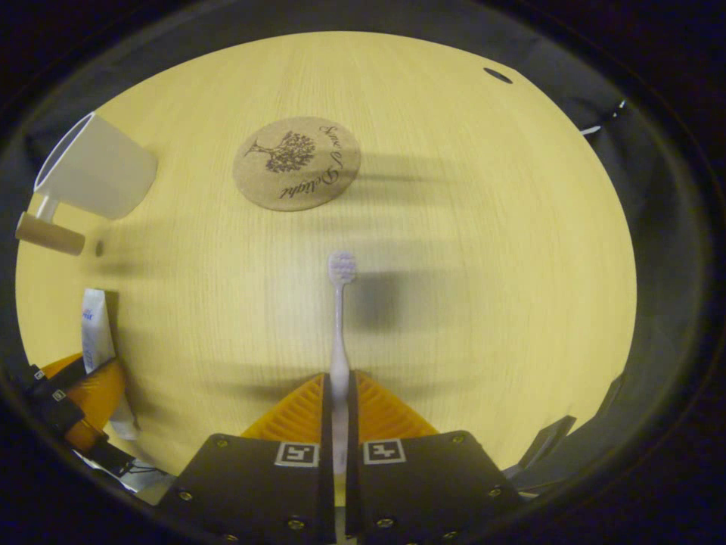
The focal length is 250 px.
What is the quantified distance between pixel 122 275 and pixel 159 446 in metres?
0.20

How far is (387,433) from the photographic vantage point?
0.08m

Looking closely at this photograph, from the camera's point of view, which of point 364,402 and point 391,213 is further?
point 391,213

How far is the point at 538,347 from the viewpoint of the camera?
0.564 feet

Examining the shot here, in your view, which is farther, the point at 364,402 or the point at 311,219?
the point at 311,219

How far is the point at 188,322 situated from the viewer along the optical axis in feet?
0.47

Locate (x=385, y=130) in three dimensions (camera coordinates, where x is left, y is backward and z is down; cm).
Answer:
(-2.4, -18.4, -14.0)

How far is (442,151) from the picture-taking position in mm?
185

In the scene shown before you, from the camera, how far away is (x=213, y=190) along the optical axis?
162mm

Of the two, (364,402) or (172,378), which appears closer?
(364,402)

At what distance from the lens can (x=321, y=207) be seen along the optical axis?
169 mm

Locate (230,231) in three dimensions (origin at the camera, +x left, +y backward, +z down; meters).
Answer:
(0.093, -0.159, -0.036)

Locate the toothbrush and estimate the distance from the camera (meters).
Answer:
[340, 318], 0.154 meters

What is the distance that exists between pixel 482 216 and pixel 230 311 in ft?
0.67

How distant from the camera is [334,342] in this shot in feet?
0.50

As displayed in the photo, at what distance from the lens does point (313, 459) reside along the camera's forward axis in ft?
0.19

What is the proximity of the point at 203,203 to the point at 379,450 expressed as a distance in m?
0.21
